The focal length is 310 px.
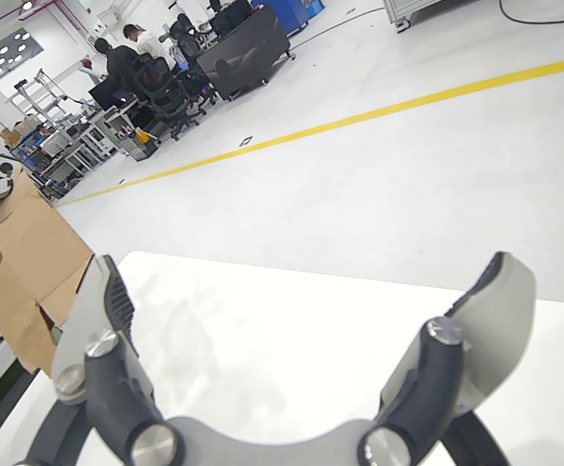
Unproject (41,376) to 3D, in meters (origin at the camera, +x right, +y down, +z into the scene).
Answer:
(-0.493, 0.293, 0.602)

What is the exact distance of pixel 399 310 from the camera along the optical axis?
12.19 inches

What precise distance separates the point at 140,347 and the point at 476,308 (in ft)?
1.79

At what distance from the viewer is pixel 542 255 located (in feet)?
2.77

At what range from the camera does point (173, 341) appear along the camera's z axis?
47.6 centimetres

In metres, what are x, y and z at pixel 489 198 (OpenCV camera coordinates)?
(0.746, -0.129, 1.066)

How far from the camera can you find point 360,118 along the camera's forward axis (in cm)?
187.0

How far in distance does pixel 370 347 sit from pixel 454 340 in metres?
0.25

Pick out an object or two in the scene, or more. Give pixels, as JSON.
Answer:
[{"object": "pale floor", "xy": [462, 181]}]

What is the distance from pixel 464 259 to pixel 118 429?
43.61 inches

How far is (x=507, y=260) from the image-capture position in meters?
0.08

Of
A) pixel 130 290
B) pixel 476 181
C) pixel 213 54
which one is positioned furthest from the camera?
pixel 213 54

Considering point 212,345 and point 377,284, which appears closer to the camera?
point 377,284

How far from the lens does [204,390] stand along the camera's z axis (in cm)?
38.3

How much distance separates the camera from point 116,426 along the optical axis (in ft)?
0.20

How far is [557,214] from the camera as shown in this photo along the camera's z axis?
0.89m

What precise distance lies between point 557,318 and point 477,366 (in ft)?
0.77
